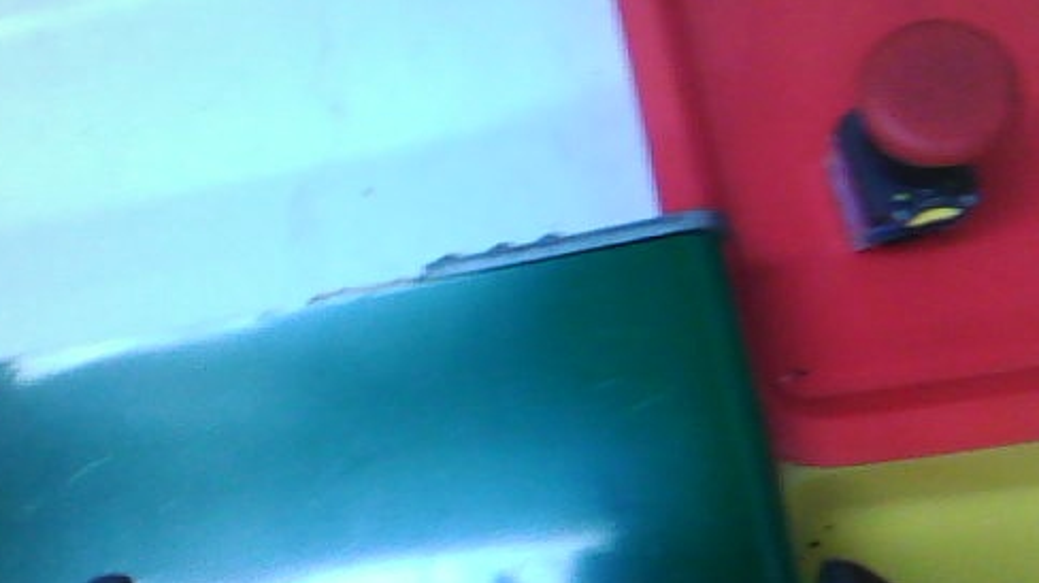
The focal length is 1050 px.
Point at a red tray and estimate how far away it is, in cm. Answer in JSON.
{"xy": [997, 330], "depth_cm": 31.8}
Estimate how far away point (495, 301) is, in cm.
27.3
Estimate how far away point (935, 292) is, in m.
0.323
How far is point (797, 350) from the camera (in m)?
0.325
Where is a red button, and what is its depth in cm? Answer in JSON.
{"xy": [935, 81], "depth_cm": 26.0}
